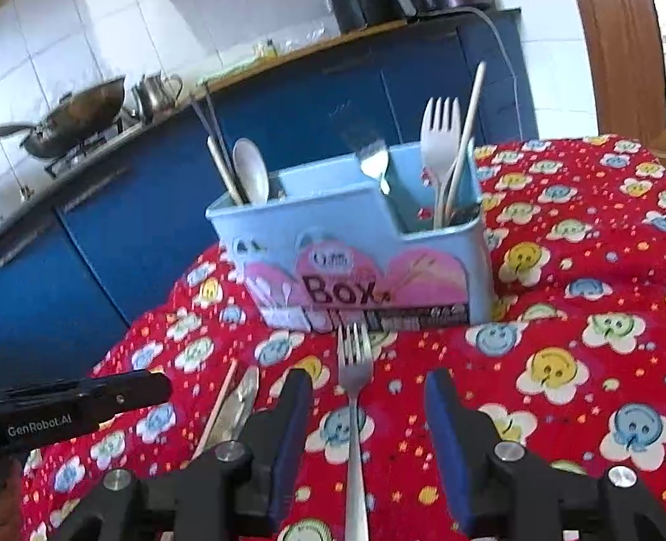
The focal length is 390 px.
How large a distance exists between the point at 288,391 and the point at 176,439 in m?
0.195

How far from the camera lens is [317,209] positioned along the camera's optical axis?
0.232 m

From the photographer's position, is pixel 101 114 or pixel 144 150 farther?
pixel 101 114

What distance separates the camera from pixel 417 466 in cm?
17.3

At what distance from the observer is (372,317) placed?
0.881ft

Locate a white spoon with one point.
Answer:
(251, 170)

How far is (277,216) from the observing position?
248 millimetres

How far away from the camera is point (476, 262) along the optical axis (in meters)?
0.226

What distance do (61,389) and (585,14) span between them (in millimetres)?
1607

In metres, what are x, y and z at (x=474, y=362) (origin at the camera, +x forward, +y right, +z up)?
(0.213, 0.083, -0.054)

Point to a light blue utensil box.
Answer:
(358, 246)

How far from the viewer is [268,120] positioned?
2.740ft

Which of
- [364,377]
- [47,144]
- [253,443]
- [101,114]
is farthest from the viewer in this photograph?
[101,114]

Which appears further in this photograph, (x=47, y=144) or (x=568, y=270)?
(x=47, y=144)

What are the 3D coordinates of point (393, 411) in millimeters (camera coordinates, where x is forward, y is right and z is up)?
(208, 33, -80)

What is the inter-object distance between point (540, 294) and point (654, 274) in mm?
94

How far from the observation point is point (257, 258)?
281 mm

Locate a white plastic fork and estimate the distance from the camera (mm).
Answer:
(438, 138), 240 mm

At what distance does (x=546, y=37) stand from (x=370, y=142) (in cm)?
143.8

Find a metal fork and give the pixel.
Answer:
[355, 441]

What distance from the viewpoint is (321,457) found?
0.200m
